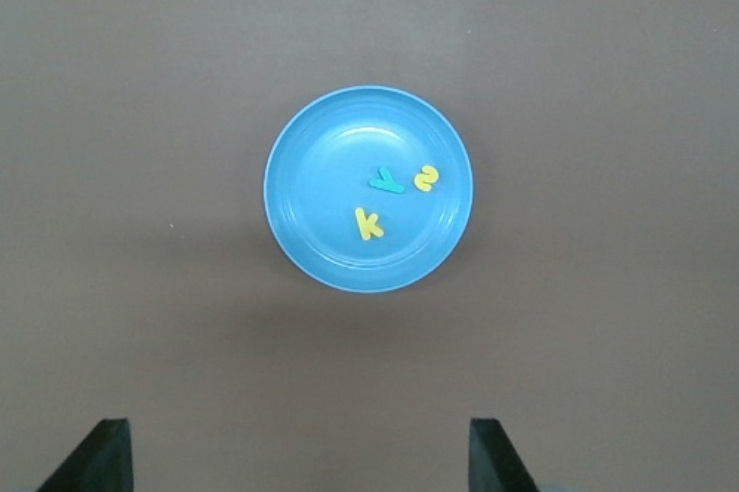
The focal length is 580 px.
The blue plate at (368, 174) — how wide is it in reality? about 19.6cm
